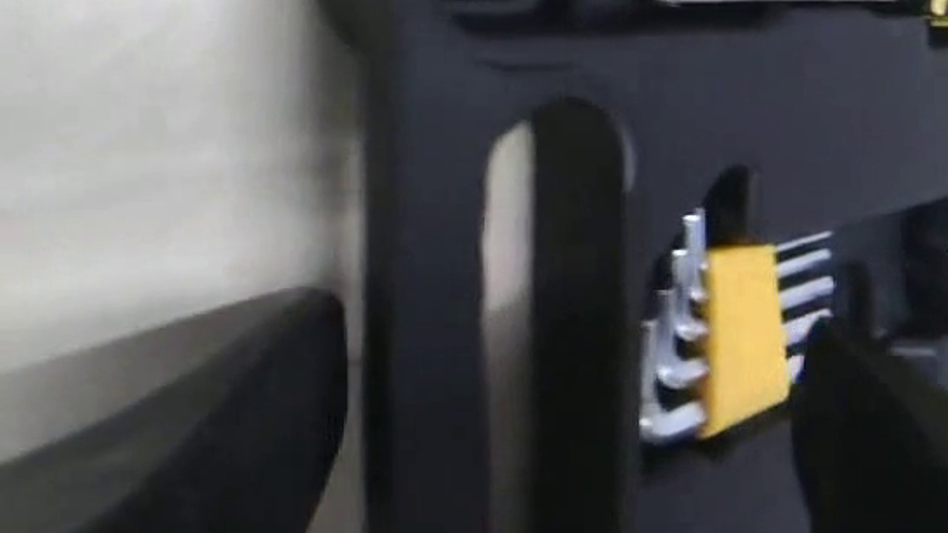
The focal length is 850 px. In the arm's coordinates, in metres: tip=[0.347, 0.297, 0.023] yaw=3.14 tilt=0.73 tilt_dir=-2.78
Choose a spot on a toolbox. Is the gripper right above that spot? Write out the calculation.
Toolbox: at (417, 294)
Spot straight below the gripper: (472, 352)
Offset right in the image ≈ -0.021 m
Offset up in the image ≈ 0.017 m
Image right, in the arm's axes = (cos(yaw), sin(yaw)) = (cos(3.14), sin(3.14)) = (-1.000, 0.002)
Image up, in the arm's axes = (-sin(yaw), cos(yaw)) = (-0.002, -1.000)
Move = offset right × image right + offset up × image up = -0.021 × (-1.000, 0.002) + 0.017 × (-0.002, -1.000) = (0.021, -0.017) m
New position = tip + move = (0.347, 0.297) + (0.021, -0.017) = (0.368, 0.280) m
Distance to move = √(0.021² + (-0.017)²) = 0.027 m
Lined up (within 0.02 m)? 0.027 ≥ 0.02, so no
